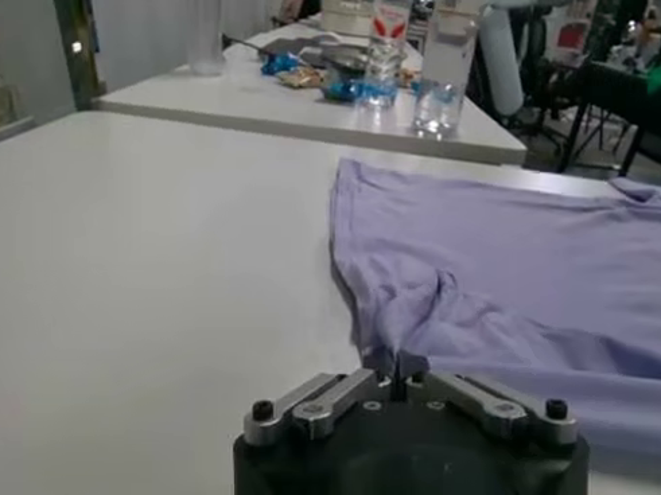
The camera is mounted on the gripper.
I'm checking: the fabric @ [543, 303] further than 0.2 meters from the camera?
1) No
2) Yes
Answer:
2
The fabric @ [543, 303] from the point at [583, 219], distance?
1) 0.165 meters
2) 0.038 meters
3) 0.101 meters
4) 0.062 meters
Answer:
1
Please determine how far apart the point at [90, 218] and the point at [82, 343] are.
1) 0.234 meters
2) 0.407 meters
3) 0.708 meters
4) 0.134 meters
Answer:
4
How long would a straight line from the point at [189, 75] to the point at [37, 306] be?
1) 0.658 meters
2) 1.254 meters
Answer:
1
For the log: distance between the point at [479, 94] and the point at [233, 203]?
1) 2.174 meters
2) 0.541 meters
3) 0.860 meters
4) 1.368 meters
Answer:
1
Which is nearer to the camera, would you say: the point at [90, 218] or the point at [479, 94]?
1) the point at [90, 218]
2) the point at [479, 94]
Answer:
1
What's the range from the camera to the point at [189, 75]?
1) 0.169 meters
2) 0.803 meters
3) 0.284 meters
4) 0.477 meters
Answer:
2
